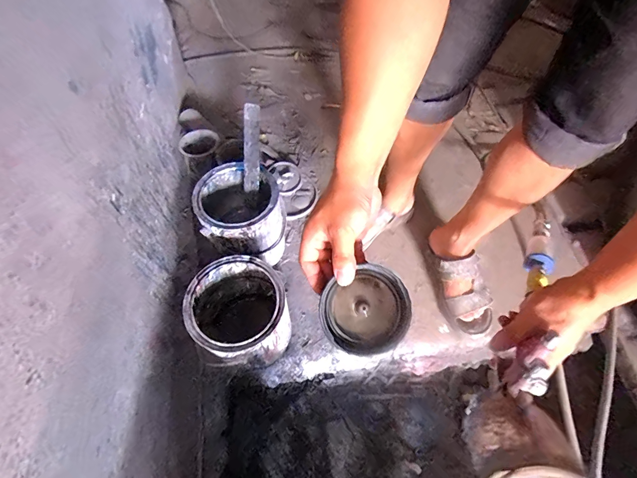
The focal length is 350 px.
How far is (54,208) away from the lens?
1.246ft

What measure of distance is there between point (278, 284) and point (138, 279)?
240 mm

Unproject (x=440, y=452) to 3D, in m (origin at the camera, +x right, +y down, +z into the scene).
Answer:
(0.291, 0.509, 0.831)

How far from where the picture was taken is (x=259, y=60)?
132.2 cm

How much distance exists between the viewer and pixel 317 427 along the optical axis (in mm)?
858

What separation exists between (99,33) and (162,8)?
0.472m

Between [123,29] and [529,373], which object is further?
[123,29]

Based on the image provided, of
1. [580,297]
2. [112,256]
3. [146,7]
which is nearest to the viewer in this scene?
[580,297]

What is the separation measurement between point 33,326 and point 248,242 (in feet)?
1.292

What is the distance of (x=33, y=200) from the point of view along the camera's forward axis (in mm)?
349

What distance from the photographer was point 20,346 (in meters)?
0.313

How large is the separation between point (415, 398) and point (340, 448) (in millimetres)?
227

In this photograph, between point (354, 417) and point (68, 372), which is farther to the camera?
point (354, 417)

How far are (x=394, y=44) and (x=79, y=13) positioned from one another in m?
0.485

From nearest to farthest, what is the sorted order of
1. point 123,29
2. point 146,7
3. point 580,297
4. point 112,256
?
point 580,297, point 112,256, point 123,29, point 146,7

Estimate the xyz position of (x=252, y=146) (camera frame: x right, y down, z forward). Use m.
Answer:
(-0.132, -0.183, 0.691)

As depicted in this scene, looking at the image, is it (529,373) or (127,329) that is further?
(127,329)

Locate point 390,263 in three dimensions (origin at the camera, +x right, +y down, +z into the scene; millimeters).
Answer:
(185, 62, 889)

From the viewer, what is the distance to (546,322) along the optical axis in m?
0.380

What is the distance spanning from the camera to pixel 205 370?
2.350 ft

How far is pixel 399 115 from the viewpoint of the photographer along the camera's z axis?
357mm

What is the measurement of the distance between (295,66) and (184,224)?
0.733 metres

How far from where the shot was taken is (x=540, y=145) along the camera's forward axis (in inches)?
21.04
